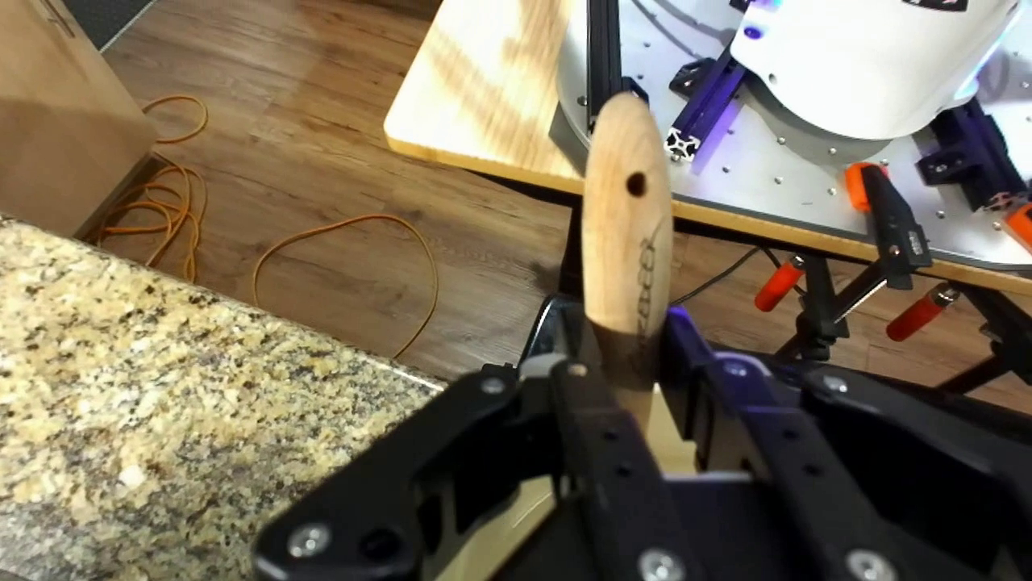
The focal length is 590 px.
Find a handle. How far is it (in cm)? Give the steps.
Position in the image: (629, 223)
Edges: (583, 261), (670, 261)
Size in the image = 670 - 583 = 87 px
True size: about 2.2 cm
Distance = focal length * true size / size in the image = 590 * 2.2 / 87 = 14.9 cm
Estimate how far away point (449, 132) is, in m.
0.478
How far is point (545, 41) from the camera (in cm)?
52.9
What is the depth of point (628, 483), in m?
0.086
